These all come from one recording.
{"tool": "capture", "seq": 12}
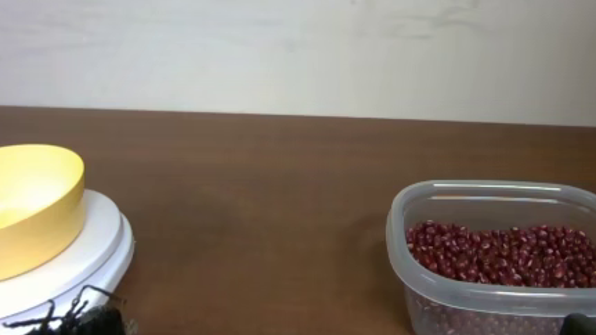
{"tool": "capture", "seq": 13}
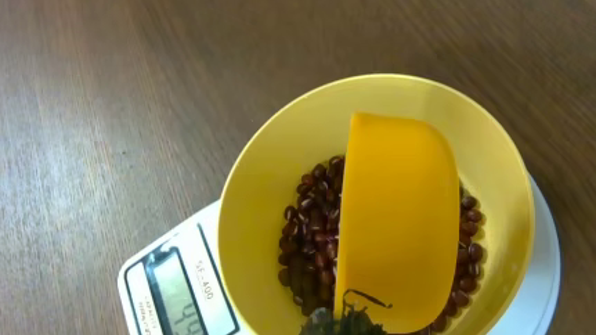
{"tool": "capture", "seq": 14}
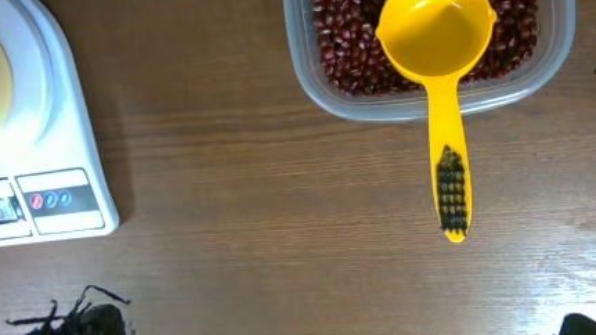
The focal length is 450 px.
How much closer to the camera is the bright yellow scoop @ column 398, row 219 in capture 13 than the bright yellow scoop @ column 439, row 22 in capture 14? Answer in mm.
144mm.

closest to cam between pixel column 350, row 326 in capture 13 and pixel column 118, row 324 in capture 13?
Pixel column 350, row 326 in capture 13.

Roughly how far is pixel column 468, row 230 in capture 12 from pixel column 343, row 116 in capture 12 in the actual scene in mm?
~326mm.

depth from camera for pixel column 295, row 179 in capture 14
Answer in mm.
~364mm.

